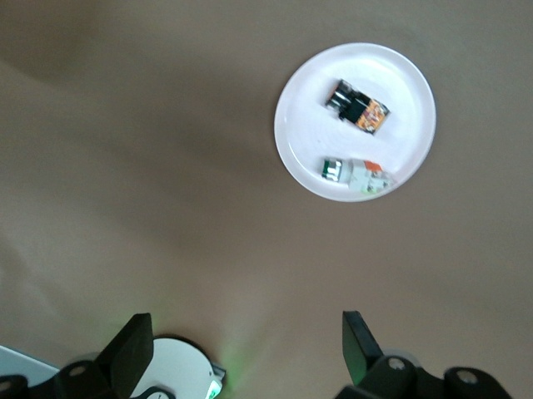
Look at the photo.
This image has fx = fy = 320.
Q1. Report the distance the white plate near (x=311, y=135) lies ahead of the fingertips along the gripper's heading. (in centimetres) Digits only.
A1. 24.8

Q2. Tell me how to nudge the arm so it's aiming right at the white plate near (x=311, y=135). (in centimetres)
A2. 6.7 to the right / 11.3 up

